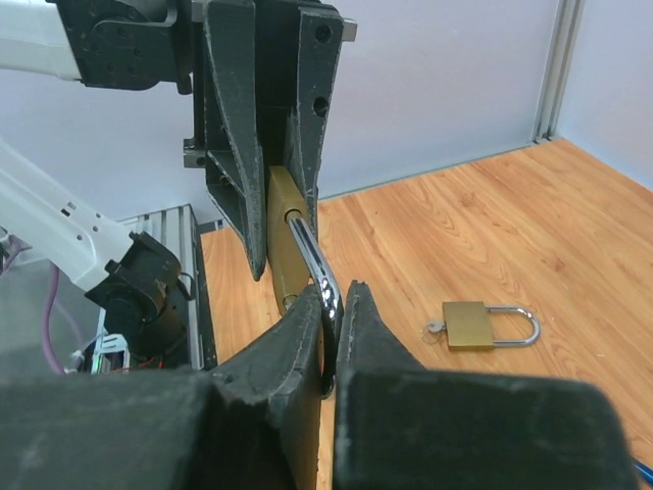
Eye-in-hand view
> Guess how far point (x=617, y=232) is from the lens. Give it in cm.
61.5 cm.
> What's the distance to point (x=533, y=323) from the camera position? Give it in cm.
51.4 cm.
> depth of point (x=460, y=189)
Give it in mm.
740 mm.
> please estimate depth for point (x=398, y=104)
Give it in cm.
78.2 cm.
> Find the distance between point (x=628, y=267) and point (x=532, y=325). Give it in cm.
17.5 cm.
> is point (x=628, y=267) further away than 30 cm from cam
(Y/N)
Y.
